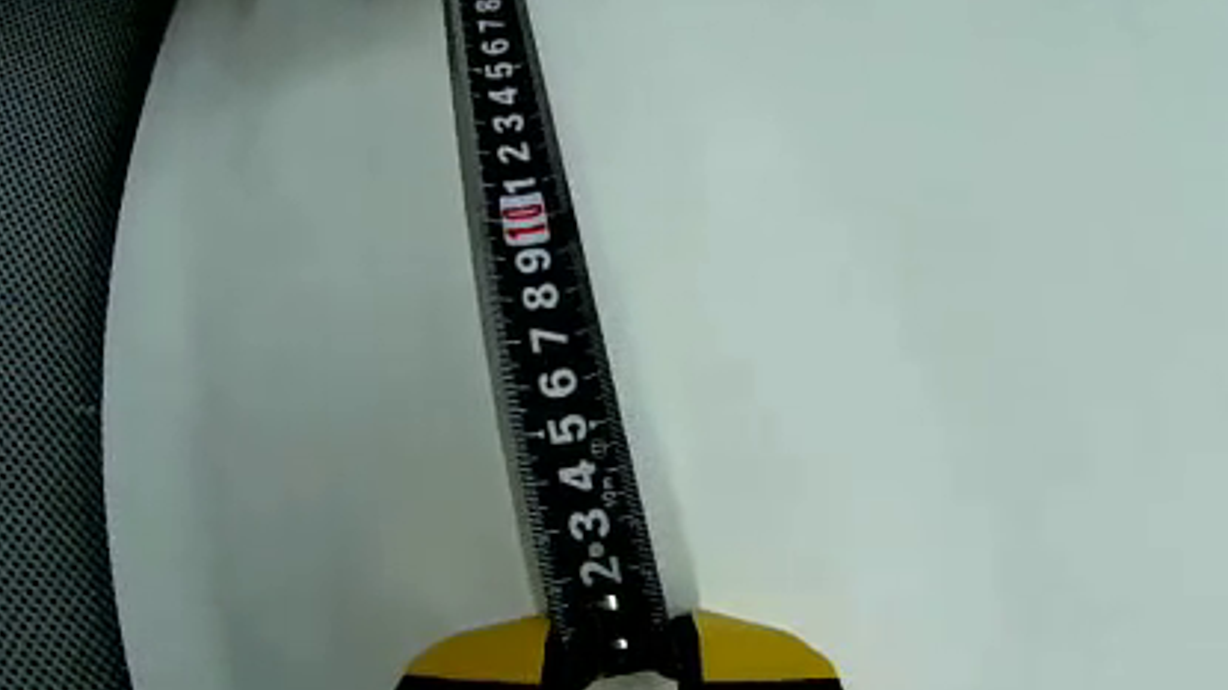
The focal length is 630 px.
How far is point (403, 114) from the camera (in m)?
0.17
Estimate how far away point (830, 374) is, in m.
0.14
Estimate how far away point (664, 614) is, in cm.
10.7
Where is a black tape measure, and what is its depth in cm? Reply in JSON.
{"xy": [587, 528], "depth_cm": 11.2}
